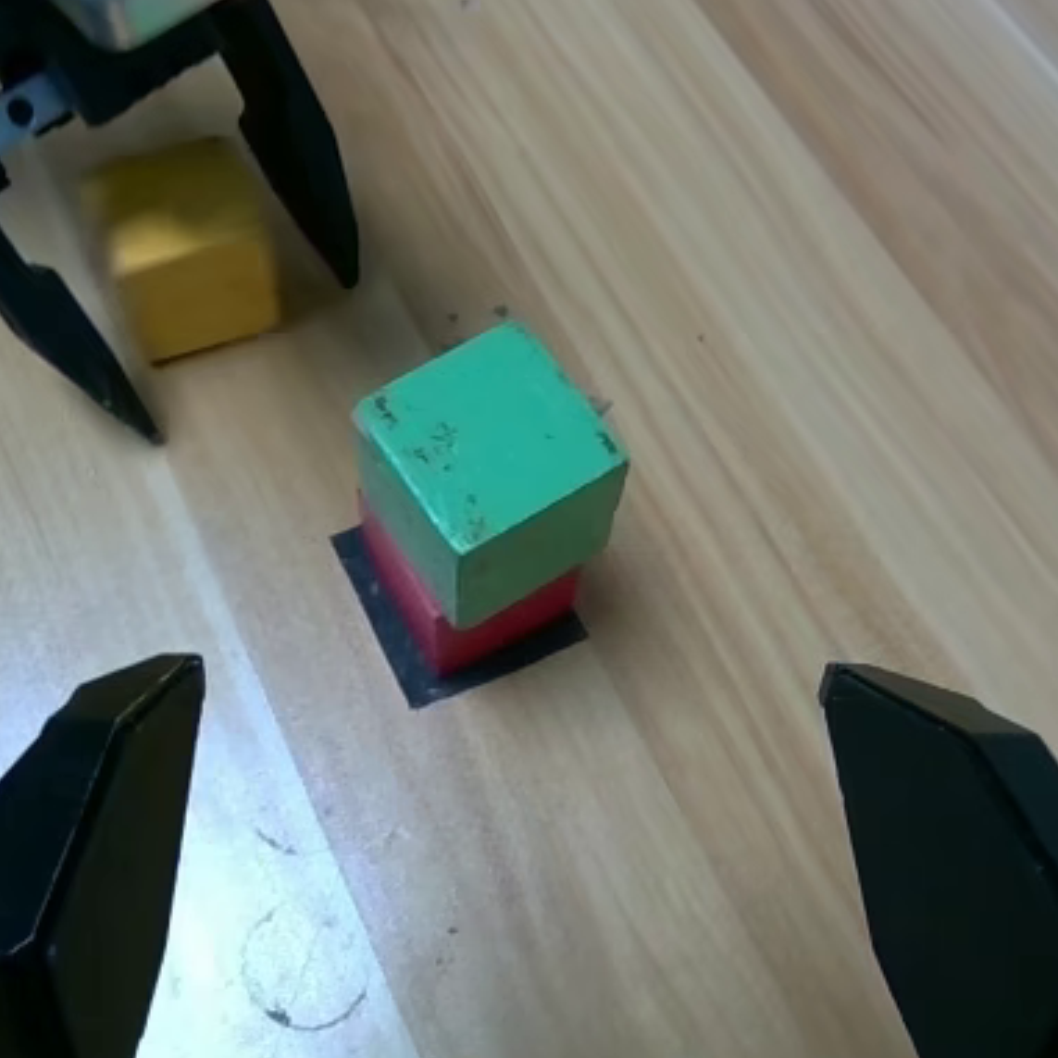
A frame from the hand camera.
the yellow block located at x=181, y=245 est. width (inches)	1.7
closest between the yellow block located at x=181, y=245 and the green block located at x=487, y=467	green block
